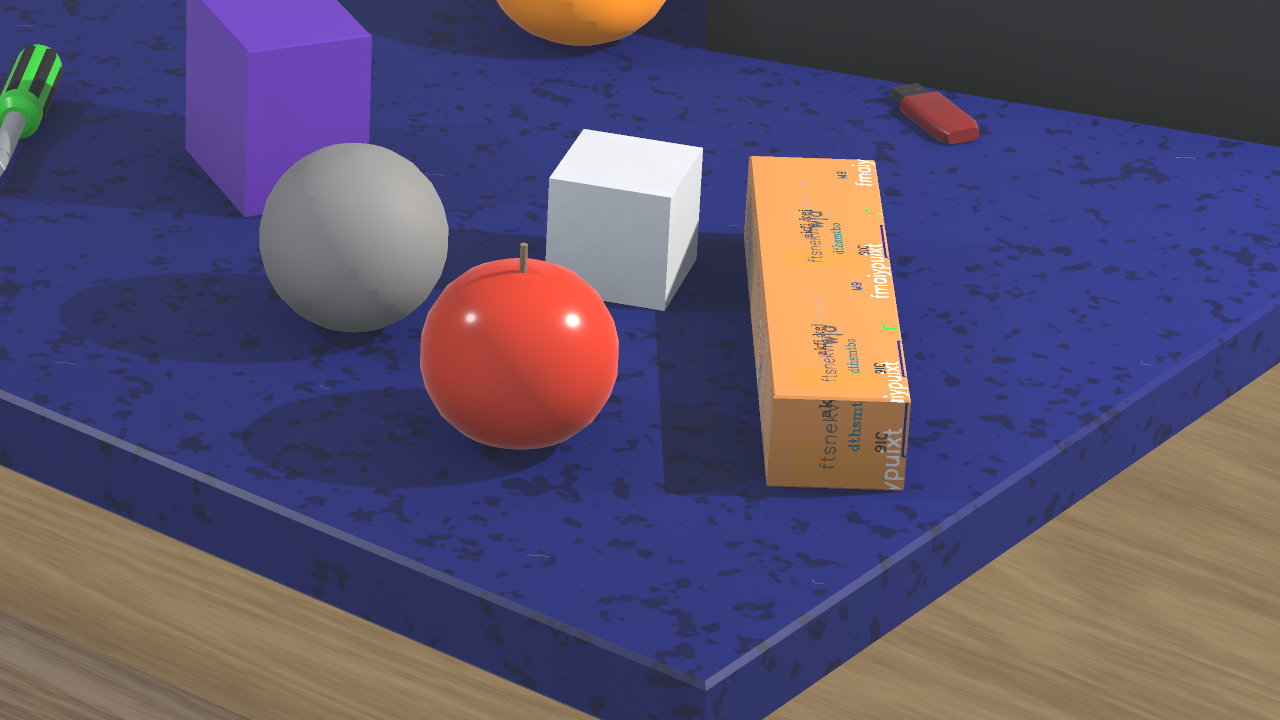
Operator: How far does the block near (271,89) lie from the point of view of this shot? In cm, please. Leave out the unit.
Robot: 187
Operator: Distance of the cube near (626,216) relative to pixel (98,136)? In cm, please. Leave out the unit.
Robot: 24
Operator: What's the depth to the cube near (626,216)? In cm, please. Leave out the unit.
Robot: 183
